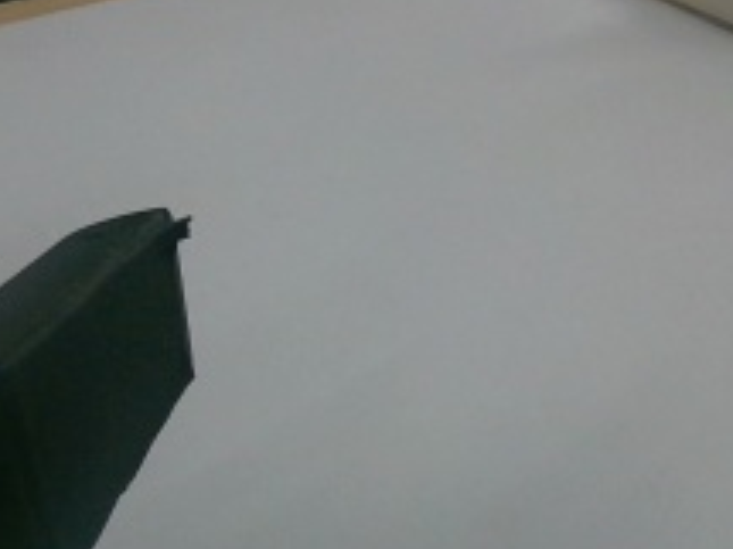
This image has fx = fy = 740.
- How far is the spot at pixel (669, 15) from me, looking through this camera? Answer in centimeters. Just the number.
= 42
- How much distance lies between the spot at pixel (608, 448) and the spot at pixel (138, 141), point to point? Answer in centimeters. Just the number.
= 23
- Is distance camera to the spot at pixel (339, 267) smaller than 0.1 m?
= No
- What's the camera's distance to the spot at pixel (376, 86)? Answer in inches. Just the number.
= 14
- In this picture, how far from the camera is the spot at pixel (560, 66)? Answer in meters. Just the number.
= 0.37
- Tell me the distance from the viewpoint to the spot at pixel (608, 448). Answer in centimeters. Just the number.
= 20
